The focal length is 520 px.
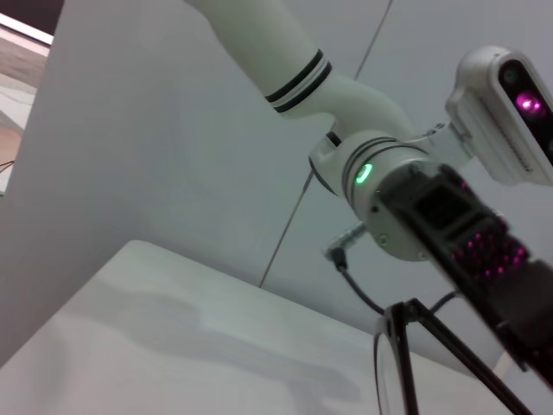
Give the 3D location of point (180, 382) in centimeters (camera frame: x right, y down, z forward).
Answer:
(-9.3, 15.7, 47.8)

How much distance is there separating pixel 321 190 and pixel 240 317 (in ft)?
0.68

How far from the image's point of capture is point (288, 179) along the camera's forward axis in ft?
2.36

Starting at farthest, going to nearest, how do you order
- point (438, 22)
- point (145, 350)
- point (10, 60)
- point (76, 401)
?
1. point (10, 60)
2. point (438, 22)
3. point (145, 350)
4. point (76, 401)

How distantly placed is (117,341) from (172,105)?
32.8 cm

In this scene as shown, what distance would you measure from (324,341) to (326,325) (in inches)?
1.98

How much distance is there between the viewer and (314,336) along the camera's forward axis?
69.2 centimetres

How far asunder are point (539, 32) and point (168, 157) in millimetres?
510

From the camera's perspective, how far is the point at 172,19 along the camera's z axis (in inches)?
26.14

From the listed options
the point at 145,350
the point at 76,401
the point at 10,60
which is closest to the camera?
the point at 76,401

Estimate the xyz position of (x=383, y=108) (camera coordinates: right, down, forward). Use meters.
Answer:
(0.086, -0.086, 0.449)

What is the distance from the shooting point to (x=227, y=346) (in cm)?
57.2

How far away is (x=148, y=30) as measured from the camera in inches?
26.25

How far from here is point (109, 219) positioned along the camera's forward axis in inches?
28.62

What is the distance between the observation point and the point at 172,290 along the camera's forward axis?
629mm

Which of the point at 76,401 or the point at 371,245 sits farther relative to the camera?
the point at 371,245

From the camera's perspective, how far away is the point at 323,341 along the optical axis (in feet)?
2.27

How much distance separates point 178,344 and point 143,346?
4.0cm

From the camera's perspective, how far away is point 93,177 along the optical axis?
0.71 metres

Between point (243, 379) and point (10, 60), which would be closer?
point (243, 379)

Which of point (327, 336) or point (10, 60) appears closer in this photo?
point (327, 336)

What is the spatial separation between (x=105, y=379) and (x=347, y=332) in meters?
0.40

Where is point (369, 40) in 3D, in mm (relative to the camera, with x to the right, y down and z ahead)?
(112, -217, 676)
